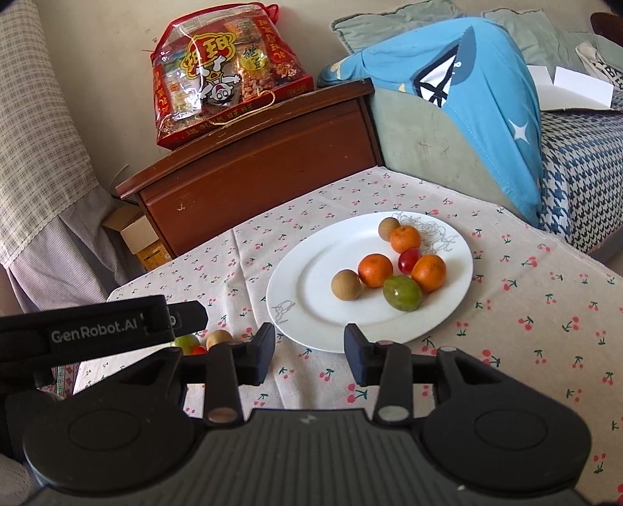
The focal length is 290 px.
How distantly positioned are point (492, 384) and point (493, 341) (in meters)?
0.144

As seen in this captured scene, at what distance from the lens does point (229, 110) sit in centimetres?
58.2

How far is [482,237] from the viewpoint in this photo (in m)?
0.261

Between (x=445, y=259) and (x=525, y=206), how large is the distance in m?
0.127

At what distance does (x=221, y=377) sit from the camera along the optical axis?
7.1 cm

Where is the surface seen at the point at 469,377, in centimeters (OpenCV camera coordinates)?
(4.7, 3.4, 7.1)

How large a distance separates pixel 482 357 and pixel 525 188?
0.195 meters

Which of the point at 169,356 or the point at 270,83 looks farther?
the point at 270,83

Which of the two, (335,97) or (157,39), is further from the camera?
(157,39)

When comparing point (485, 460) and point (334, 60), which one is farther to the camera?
point (334, 60)

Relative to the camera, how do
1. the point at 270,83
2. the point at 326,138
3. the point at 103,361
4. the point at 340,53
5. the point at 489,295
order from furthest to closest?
the point at 340,53 > the point at 270,83 > the point at 326,138 > the point at 103,361 > the point at 489,295

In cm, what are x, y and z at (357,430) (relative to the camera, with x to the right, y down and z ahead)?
(1.0, 3.5, 5.2)

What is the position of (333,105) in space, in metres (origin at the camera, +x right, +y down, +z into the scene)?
(0.045, -0.271, 0.450)

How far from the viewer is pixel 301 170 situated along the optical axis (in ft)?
1.630

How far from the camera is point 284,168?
0.488 meters

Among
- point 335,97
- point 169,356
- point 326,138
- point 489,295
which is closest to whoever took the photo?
point 169,356

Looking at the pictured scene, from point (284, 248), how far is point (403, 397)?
1.059ft

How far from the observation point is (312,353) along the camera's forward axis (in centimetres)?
23.0

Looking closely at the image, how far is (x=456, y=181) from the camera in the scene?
0.333 metres

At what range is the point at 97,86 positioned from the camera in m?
0.600

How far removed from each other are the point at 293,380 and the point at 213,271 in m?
0.239

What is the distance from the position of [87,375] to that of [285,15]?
96.4cm

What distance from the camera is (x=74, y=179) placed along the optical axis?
51.1cm
